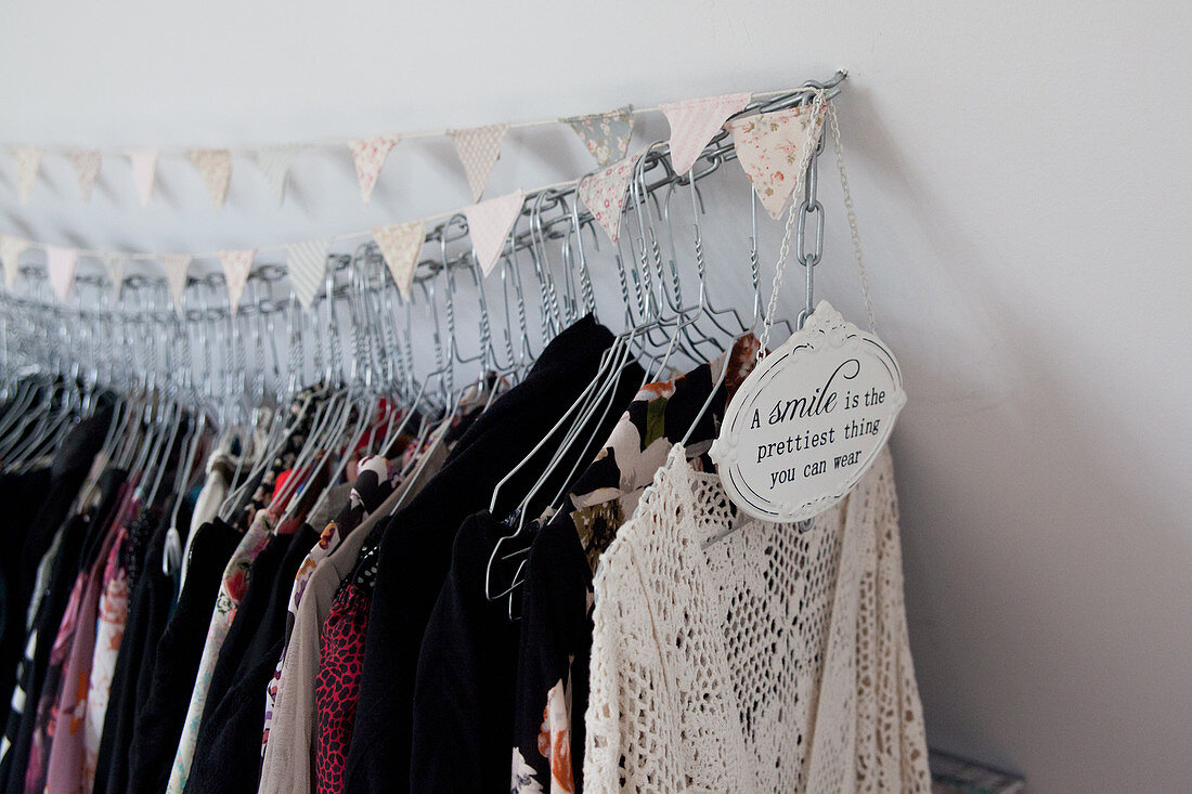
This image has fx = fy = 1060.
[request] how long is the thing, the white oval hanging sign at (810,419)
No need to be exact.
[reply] 0.15 meters
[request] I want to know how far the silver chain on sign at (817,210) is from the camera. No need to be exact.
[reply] 0.82 meters
